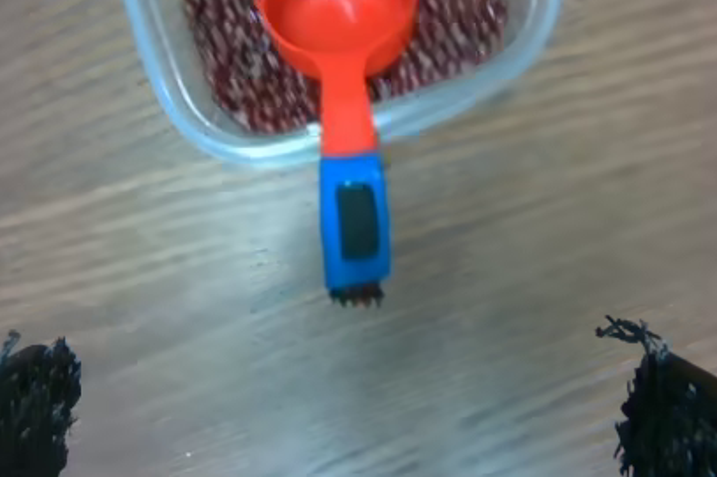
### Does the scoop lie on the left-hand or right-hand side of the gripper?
left

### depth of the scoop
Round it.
10 inches

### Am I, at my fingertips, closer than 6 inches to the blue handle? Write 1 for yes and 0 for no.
1

